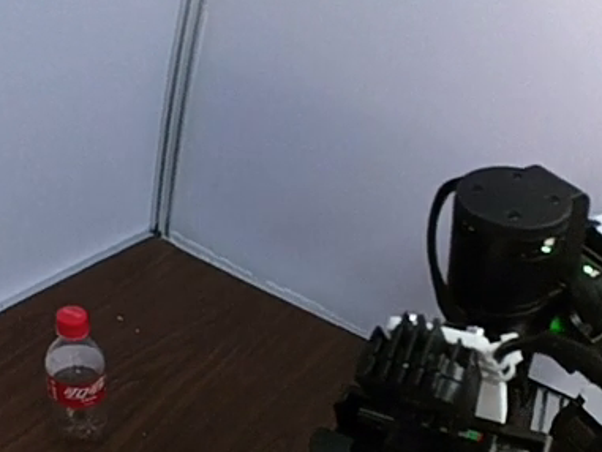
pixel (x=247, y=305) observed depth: 31.9 inches
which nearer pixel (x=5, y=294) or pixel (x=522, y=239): pixel (x=522, y=239)
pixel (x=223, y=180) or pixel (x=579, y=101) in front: pixel (x=579, y=101)
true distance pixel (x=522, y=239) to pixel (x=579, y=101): 19.7 inches
